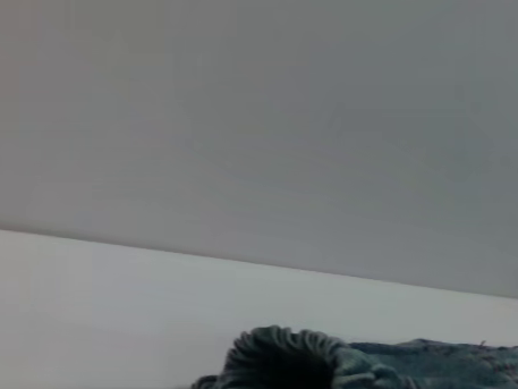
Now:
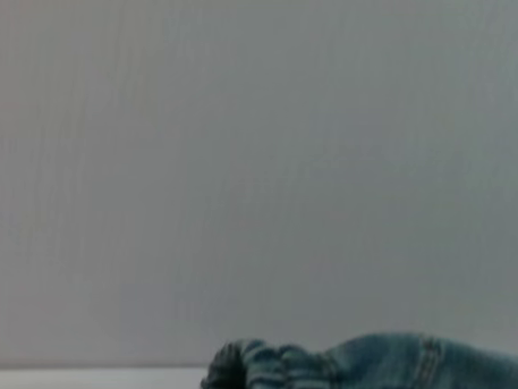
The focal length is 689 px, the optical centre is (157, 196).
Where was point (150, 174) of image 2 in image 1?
[211, 70]
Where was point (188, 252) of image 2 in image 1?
[231, 151]
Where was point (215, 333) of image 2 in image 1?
[239, 232]
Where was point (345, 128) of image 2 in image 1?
[406, 52]
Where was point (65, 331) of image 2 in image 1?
[102, 209]
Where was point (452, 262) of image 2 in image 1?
[474, 197]
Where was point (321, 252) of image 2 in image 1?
[355, 169]
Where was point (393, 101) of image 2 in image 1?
[458, 32]
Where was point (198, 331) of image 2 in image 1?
[224, 227]
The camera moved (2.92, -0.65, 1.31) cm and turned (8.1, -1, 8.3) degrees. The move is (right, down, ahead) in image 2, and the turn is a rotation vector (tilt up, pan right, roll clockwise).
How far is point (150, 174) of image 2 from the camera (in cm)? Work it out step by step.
In image 1: (211, 70)
Lens distortion: small
With the camera's turn undone = (211, 70) rotated by (-8.1, 1, -8.3) degrees = (211, 161)
Shift in x = 211 - 150 = 61 px
Pixels from centre = 211 - 157 = 54 px
Depth = (focal length * move right - pixels from centre * move ahead) / shift = (689 * 2.92 - 54 * 1.31) / 61 = (2011.88 - 70.74) / 61 = 1941.14 / 61 = 31.8 cm
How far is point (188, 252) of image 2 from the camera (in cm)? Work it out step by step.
In image 1: (231, 151)
Lens distortion: small
With the camera's turn undone = (231, 151) rotated by (-8.1, 1, -8.3) degrees = (243, 237)
Shift in x = 243 - 188 = 55 px
Pixels from centre = 243 - 157 = 86 px
Depth = (focal length * move right - pixels from centre * move ahead) / shift = (689 * 2.92 - 86 * 1.31) / 55 = (2011.88 - 112.66) / 55 = 1899.22 / 55 = 34.5 cm
